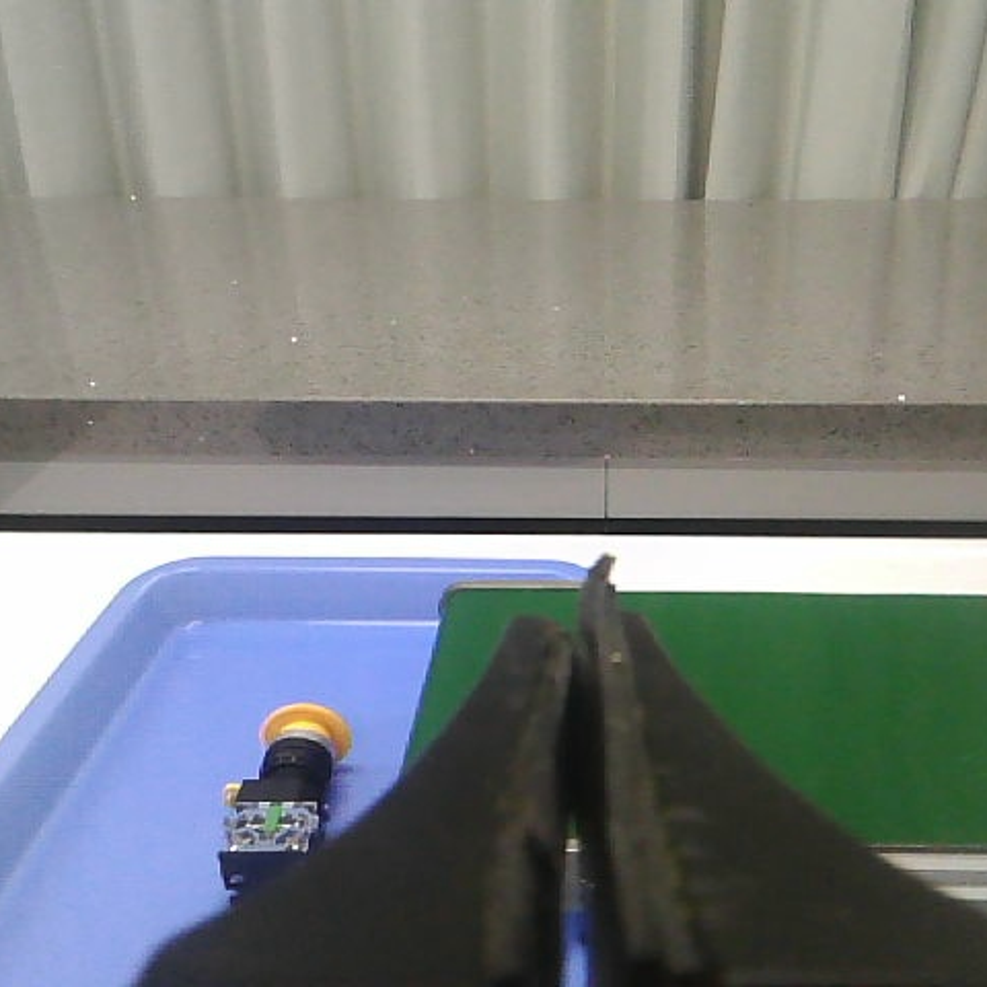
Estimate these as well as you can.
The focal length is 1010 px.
Operator: If you want to line up with the green belt at (901, 710), is it a left or a right move?
A) left
B) right
Robot: B)
Operator: I'm trying to aim at the button at (280, 794) — tell me the sideways and up/down shift.
A) right 11.1 cm, down 19.3 cm
B) right 11.1 cm, up 19.3 cm
C) left 11.1 cm, down 19.3 cm
D) left 11.1 cm, up 19.3 cm
Robot: C)
Operator: How far forward along the gripper's axis does the button at (280, 794) sit relative to the gripper's fingertips?
A) 12.4 cm
B) 23.1 cm
C) 43.2 cm
D) 6.6 cm
Robot: B)
Operator: Looking at this frame, should the TCP go left to align with the blue tray at (58, 720)?
A) No
B) Yes
Robot: B)
